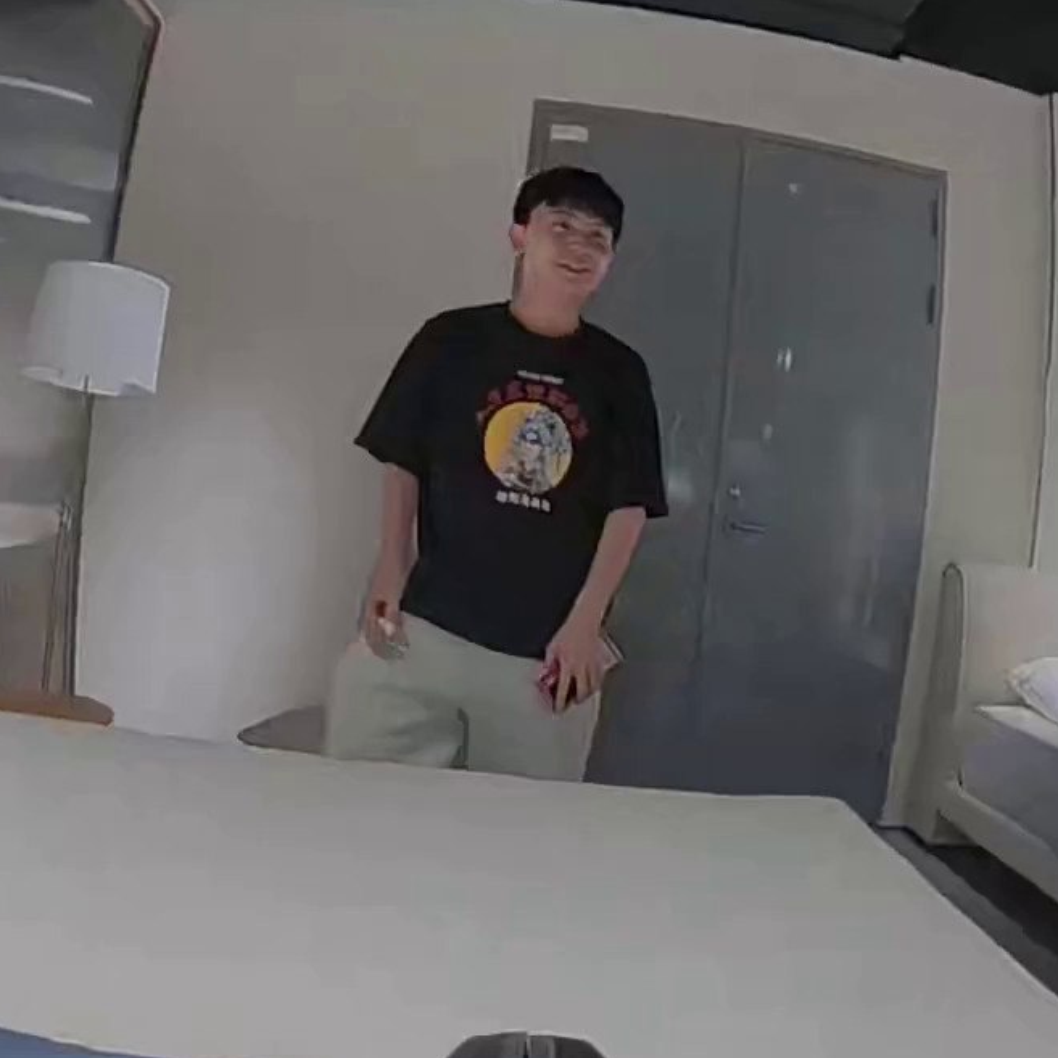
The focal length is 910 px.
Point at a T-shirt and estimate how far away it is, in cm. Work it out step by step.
Position in the image: (525, 432)
Edge pixels: (433, 623), (590, 325)
Size in pixels = sqrt((590 - 433)**2 + (623 - 325)**2) = 337 px
Physical size ~ 60.0 cm
Distance from the camera = focal length * physical size / size in pixels = 910 * 60.0 / 337 = 162.0 cm
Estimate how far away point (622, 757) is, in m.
2.970
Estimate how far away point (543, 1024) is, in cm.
64.9
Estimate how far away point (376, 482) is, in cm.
280.4
